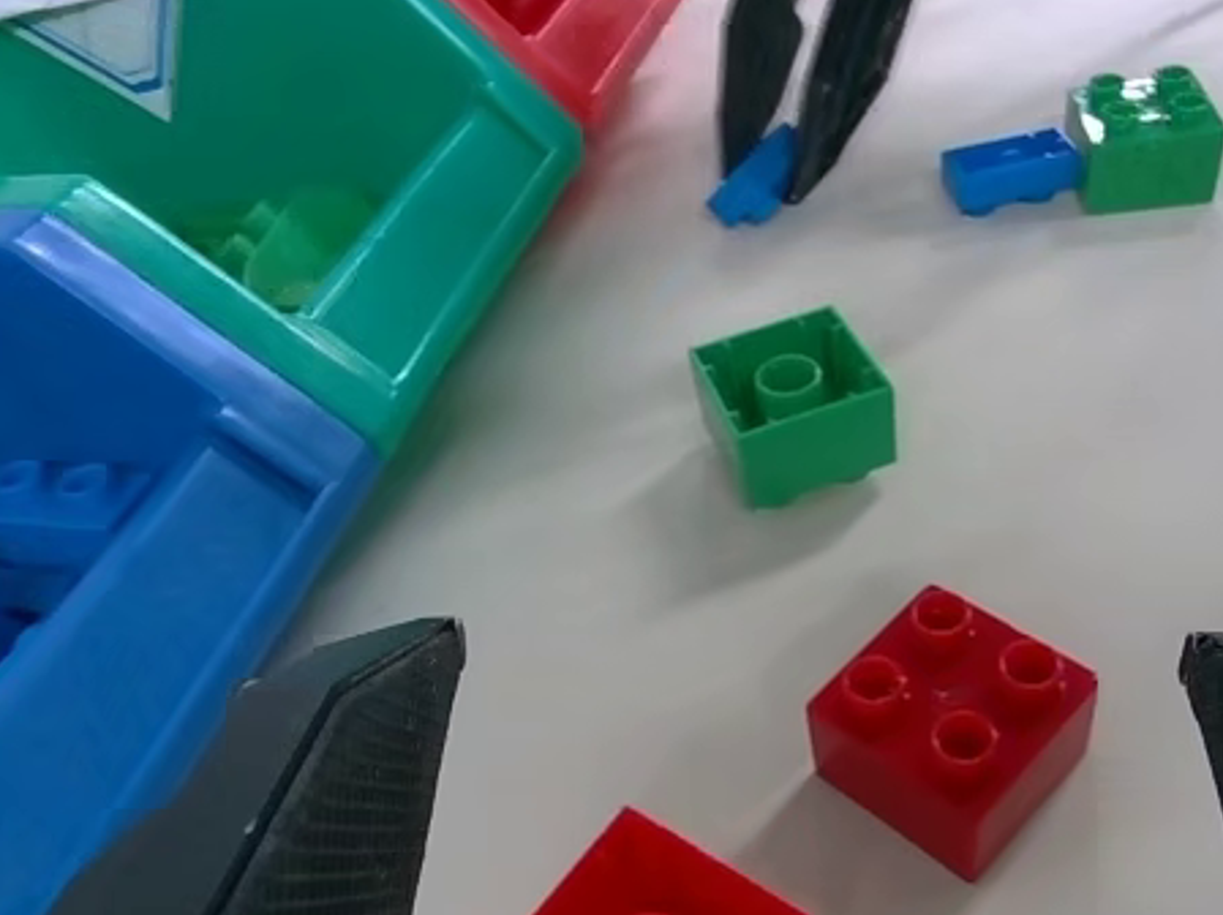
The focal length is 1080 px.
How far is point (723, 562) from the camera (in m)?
0.219
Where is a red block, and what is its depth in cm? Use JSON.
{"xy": [957, 720], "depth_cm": 15.5}
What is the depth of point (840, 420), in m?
0.205
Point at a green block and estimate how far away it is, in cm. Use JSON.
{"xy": [793, 393], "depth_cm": 20.6}
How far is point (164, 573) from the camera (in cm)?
16.9
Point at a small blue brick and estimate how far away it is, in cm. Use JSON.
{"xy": [1030, 167], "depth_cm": 27.0}
